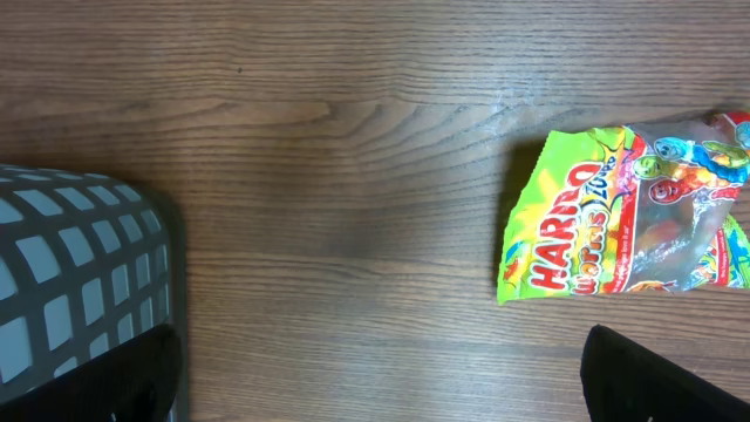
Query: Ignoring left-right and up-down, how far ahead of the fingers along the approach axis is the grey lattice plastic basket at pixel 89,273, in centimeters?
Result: approximately 9.3 cm
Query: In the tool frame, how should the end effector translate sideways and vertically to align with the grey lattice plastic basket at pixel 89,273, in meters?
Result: 0.150 m to the left, then 0.044 m down
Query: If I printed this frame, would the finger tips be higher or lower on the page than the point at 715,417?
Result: higher
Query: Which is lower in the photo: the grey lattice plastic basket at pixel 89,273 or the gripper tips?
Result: the gripper tips
